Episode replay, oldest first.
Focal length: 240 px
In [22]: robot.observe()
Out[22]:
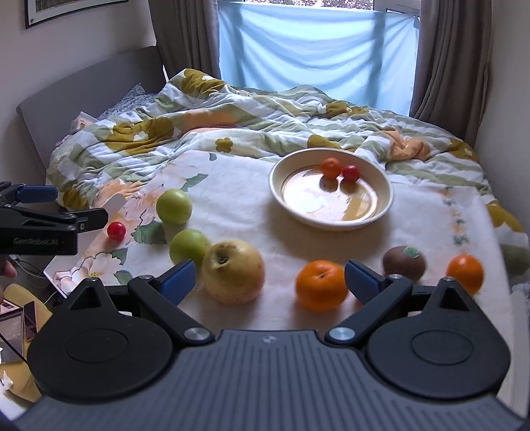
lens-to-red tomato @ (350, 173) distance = 40 cm
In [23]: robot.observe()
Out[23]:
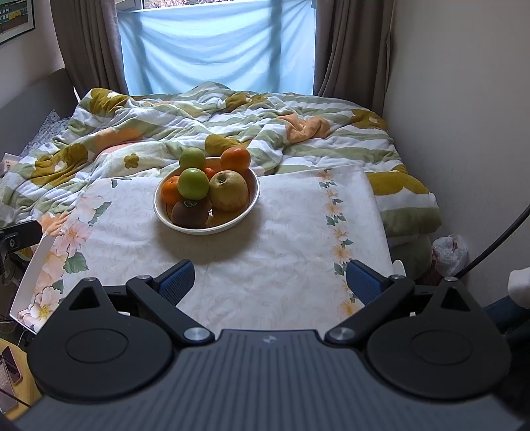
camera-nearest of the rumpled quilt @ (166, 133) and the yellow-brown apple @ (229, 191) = the yellow-brown apple
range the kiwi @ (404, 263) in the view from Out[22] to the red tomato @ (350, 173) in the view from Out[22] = 19 cm
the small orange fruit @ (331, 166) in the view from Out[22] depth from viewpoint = 40 cm
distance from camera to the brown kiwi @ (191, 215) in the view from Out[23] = 38 cm
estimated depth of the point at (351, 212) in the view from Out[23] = 44 cm
